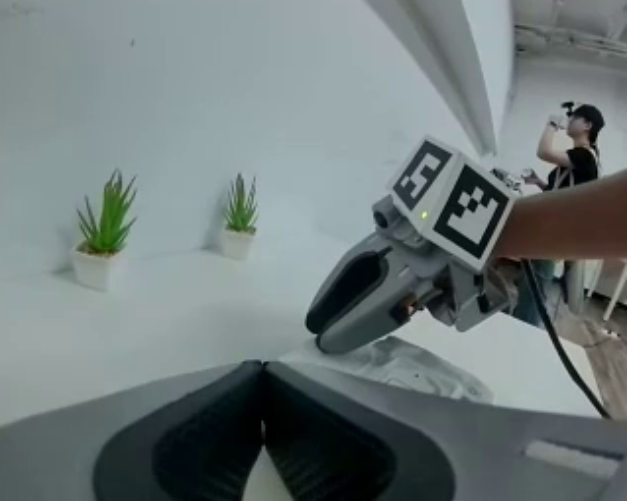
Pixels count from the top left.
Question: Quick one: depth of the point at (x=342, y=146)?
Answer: 71.6 cm

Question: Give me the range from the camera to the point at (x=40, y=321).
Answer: 21.2 cm

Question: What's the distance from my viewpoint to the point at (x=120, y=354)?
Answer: 22.2 cm

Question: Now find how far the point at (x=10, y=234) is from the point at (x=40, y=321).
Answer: 11.1 cm

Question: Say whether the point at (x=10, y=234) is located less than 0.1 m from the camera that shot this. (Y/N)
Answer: N

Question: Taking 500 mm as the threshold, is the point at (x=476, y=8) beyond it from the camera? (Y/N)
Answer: Y

